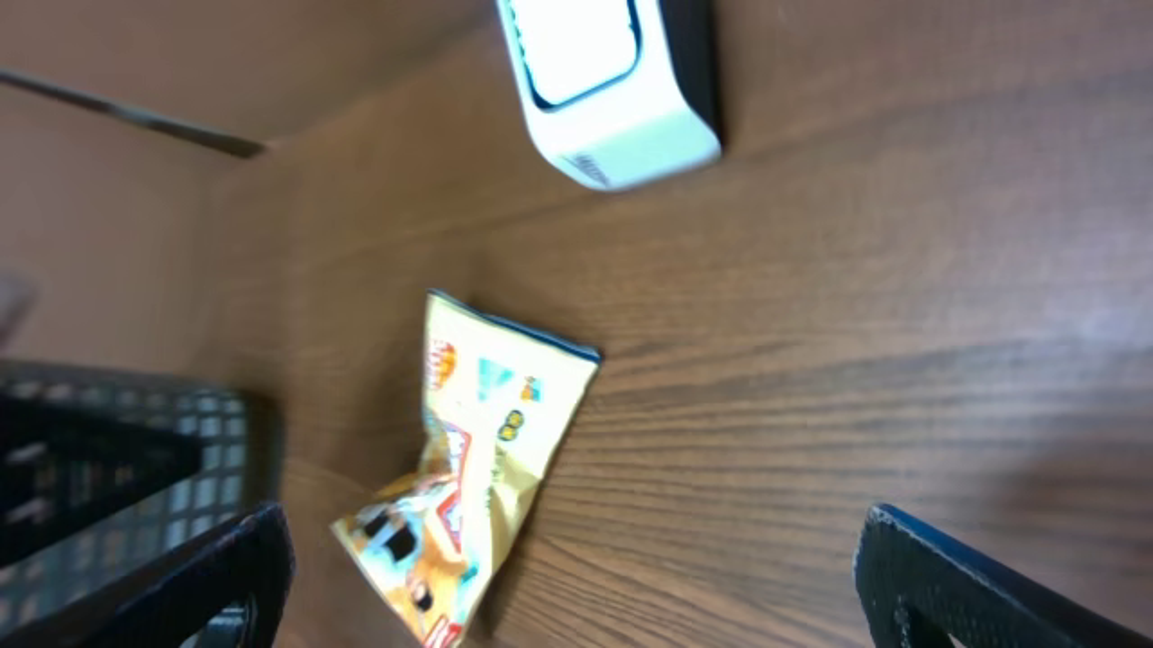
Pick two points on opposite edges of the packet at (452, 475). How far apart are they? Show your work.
Actual size ≈ 19.2 cm
Edges: (396, 611), (515, 325)
Apparent size = √((515 - 396)² + (611 - 325)²) = 310 px
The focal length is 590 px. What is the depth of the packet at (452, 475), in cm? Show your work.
Distance from the camera = focal length · actual size / apparent size = 590 · 19.2 / 310 = 36.5 cm
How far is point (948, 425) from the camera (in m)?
0.22
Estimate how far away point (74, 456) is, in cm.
23.2
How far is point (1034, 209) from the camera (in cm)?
21.1
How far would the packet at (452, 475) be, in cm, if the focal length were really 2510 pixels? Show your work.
Distance from the camera = focal length · actual size / apparent size = 2510 · 19.2 / 310 = 155.5 cm
